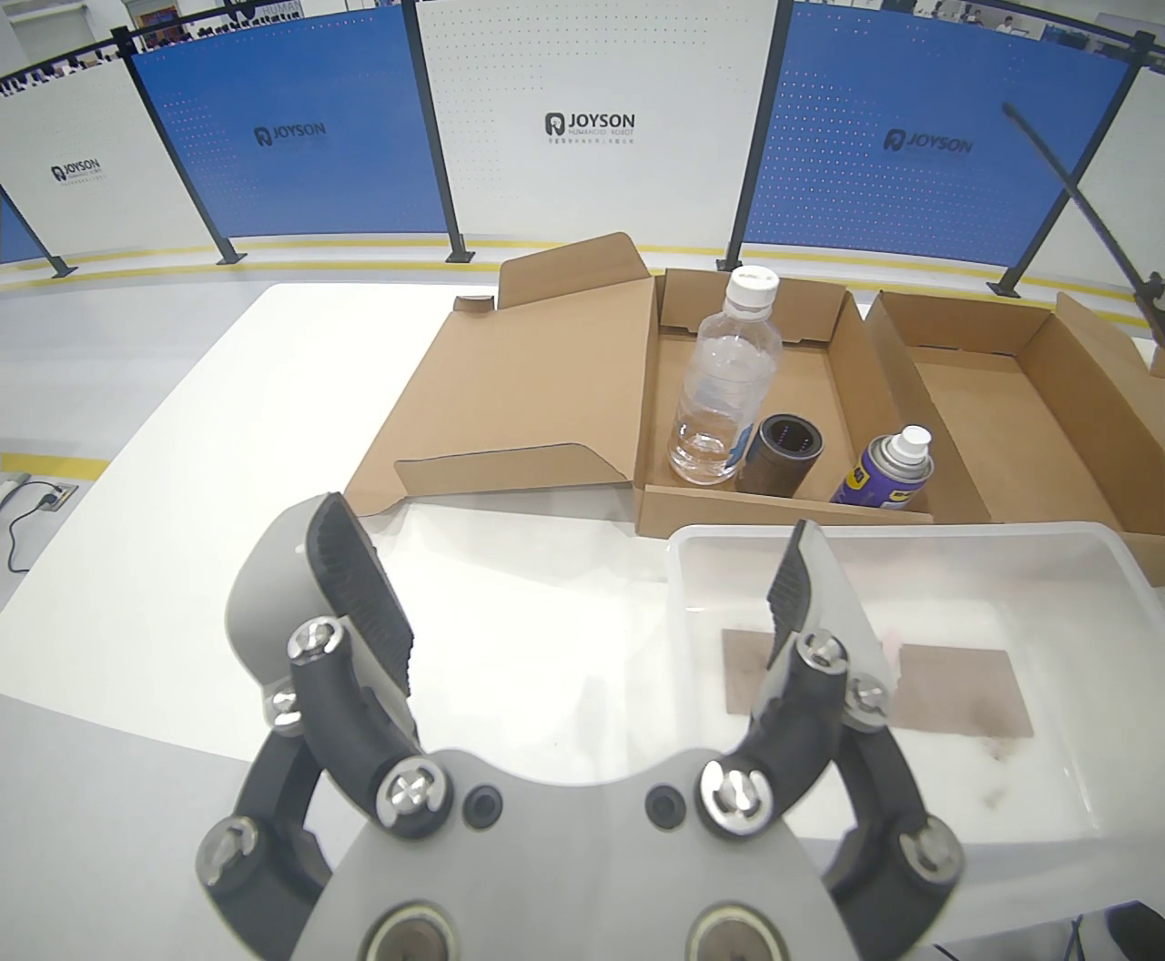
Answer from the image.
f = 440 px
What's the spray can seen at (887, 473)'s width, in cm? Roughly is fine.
roughly 4 cm
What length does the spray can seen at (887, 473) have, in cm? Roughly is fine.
roughly 6 cm
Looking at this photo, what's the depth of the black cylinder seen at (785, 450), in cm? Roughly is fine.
roughly 33 cm
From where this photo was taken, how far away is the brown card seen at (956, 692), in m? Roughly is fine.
roughly 0.29 m
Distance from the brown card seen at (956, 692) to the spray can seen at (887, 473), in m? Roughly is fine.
roughly 0.16 m
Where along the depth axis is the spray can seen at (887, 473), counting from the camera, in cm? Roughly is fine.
roughly 29 cm
